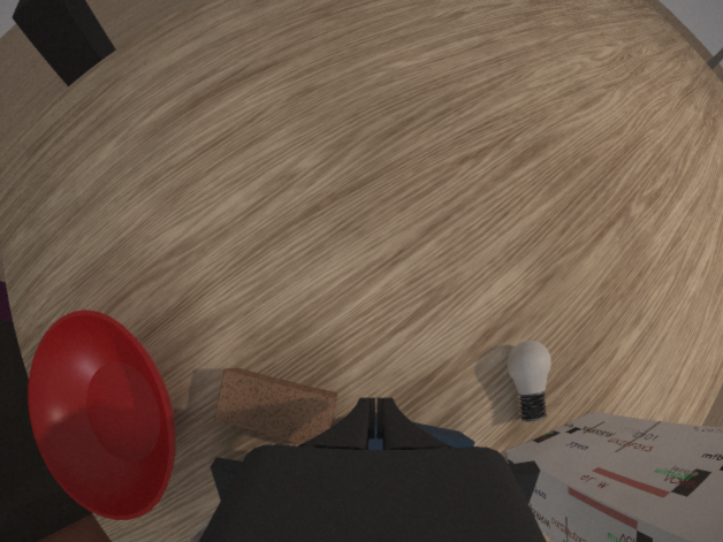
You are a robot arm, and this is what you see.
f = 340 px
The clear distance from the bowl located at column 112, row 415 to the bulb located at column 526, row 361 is 19.0 cm.
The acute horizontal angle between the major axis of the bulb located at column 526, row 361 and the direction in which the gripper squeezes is 84 degrees.
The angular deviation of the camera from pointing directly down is 14 degrees.
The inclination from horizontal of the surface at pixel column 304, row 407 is 0 degrees.
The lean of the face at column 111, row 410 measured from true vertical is 90 degrees.
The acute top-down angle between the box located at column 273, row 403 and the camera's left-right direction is 12 degrees.
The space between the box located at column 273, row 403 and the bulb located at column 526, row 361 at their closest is 10.1 cm.
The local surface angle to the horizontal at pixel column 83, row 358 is 43 degrees.
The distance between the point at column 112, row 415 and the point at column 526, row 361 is 26.9 cm.
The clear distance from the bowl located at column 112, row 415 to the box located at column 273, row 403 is 2.3 cm.
